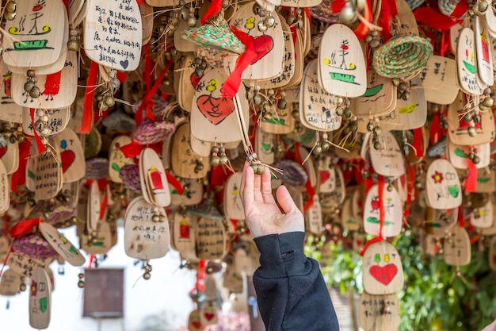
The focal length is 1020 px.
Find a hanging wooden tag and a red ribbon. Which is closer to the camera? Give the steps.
Hanging wooden tag: pixel (261, 44), depth: about 153.1 cm
Red ribbon: pixel (89, 99), depth: about 171.9 cm
Comparison: 153.1 < 171.9
Closer: hanging wooden tag
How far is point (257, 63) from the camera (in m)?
1.544
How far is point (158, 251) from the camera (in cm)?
192.4
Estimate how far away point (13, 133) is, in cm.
184.6
